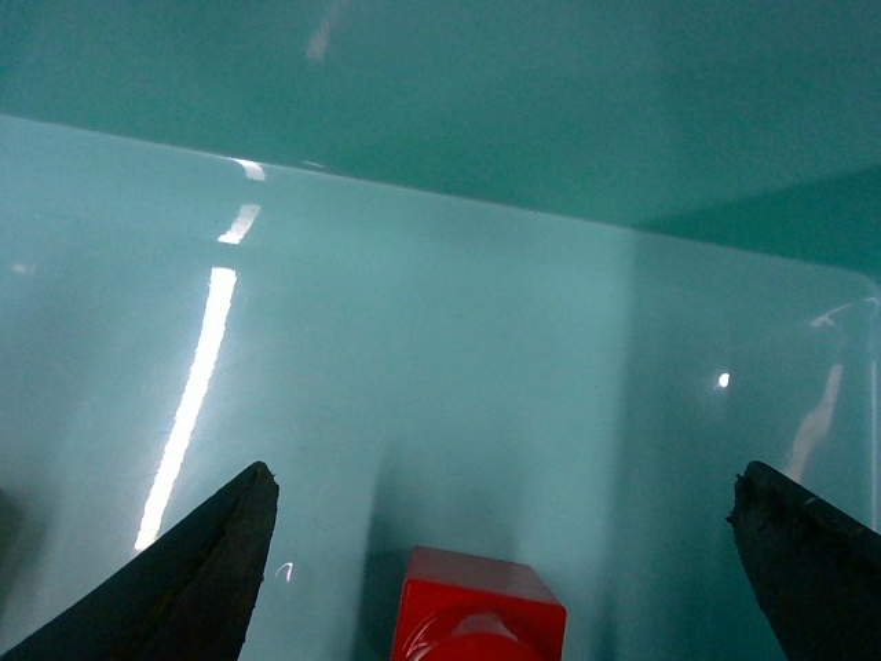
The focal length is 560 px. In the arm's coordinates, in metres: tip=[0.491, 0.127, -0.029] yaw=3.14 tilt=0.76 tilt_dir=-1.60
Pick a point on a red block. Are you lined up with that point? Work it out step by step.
Red block: at (478, 606)
Going straight down, the gripper lands at: (481, 471)
Error right in the picture ≈ -0.004 m
Error up in the picture ≈ -0.024 m
Picture right, in the arm's axes = (cos(yaw), sin(yaw)) = (cos(3.14), sin(3.14)) = (-1.000, 0.002)
Picture up, in the arm's axes = (-sin(yaw), cos(yaw)) = (-0.002, -1.000)
Move = error right · picture right + error up · picture up = -0.004 · (-1.000, 0.002) + (-0.024) · (-0.002, -1.000) = (0.004, 0.024) m
Target = tip + move = (0.491, 0.127) + (0.004, 0.024) = (0.495, 0.151) m
Length of the move = √(0.004² + 0.024²) = 0.024 m
Lined up (within 0.02 m)? 0.024 ≥ 0.02, so no
